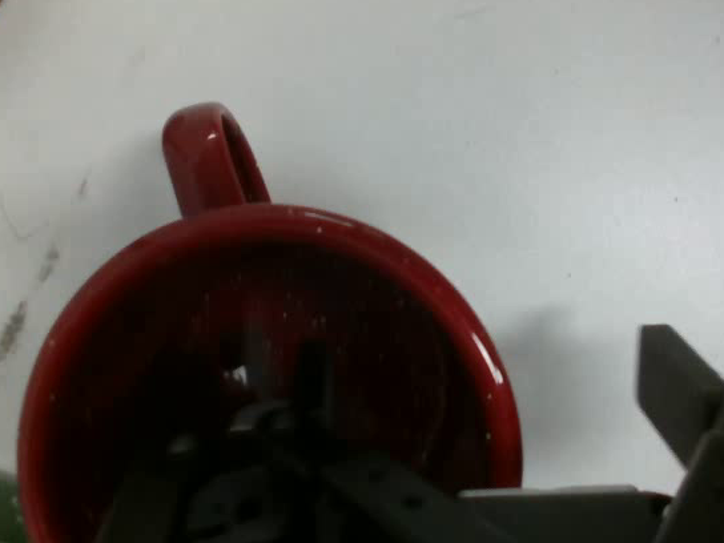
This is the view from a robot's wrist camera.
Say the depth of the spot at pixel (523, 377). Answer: 9.6 inches
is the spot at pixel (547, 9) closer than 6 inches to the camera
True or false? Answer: false
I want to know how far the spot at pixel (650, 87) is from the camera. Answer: 9.4 inches
